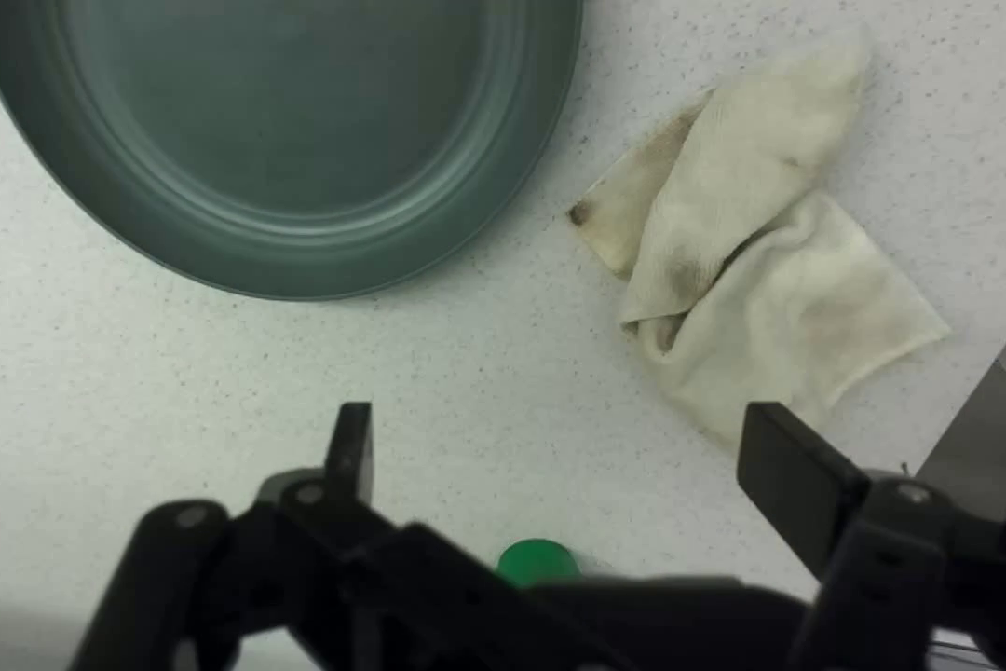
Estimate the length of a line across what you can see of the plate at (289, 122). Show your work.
Actual size ≈ 22.9 cm
Opposite edges: (32, 150), (543, 150)
Size in pixels = 543 - 32 = 511 px
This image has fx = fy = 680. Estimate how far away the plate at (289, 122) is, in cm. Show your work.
Distance = focal length × actual size / size in pixels = 680 × 22.9 / 511 = 30.5 cm
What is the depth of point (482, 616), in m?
0.081
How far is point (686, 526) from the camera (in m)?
0.438
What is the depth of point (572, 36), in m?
0.282
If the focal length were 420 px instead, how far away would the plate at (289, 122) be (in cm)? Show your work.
Distance = focal length × actual size / size in pixels = 420 × 22.9 / 511 = 18.8 cm
